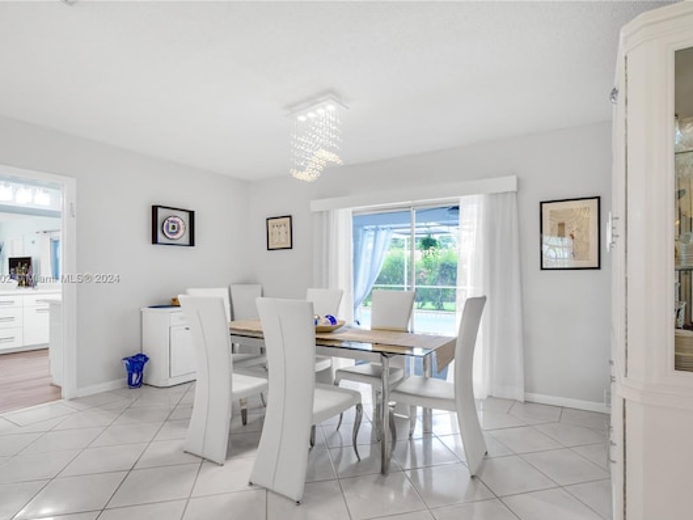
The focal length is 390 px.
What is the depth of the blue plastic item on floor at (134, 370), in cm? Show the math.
Opposite edges: (136, 353), (136, 388)
Physical size ≈ 35.3 cm
Apparent size = 388 − 353 = 35 px
Distance from the camera = focal length × physical size / apparent size = 390 × 35.3 / 35 = 393.3 cm
